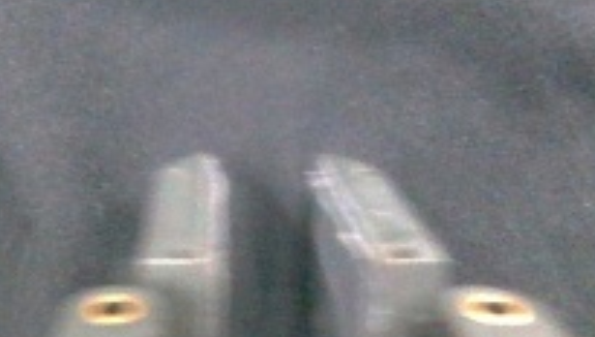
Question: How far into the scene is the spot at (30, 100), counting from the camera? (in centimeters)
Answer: Approximately 13.4 centimeters

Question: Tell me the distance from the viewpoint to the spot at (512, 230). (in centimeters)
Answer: Approximately 11.7 centimeters

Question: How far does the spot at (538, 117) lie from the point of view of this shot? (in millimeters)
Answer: Approximately 132 millimeters

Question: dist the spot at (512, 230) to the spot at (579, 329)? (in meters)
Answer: Approximately 0.019 meters

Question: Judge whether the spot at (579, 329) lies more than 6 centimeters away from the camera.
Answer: Yes

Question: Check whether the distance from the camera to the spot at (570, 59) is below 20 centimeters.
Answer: Yes

